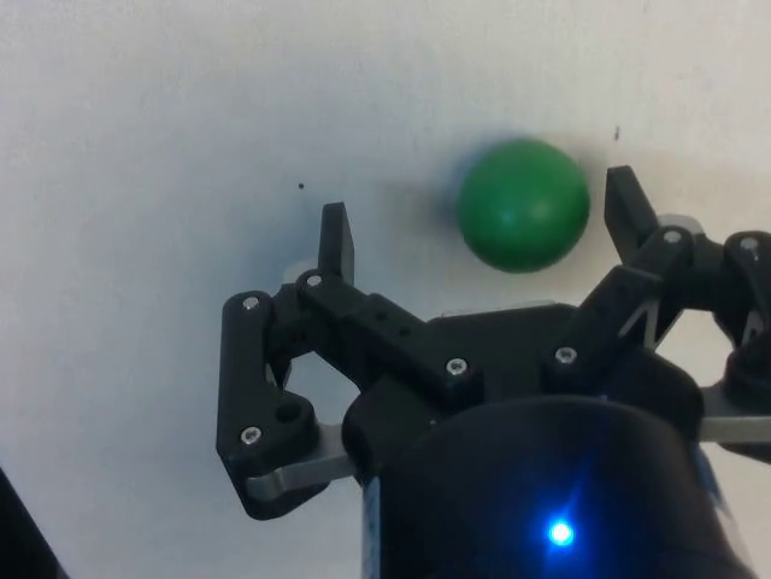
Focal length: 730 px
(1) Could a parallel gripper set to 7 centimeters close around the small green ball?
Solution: Yes.
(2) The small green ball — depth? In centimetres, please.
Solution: The camera is 23.0 centimeters from the small green ball.
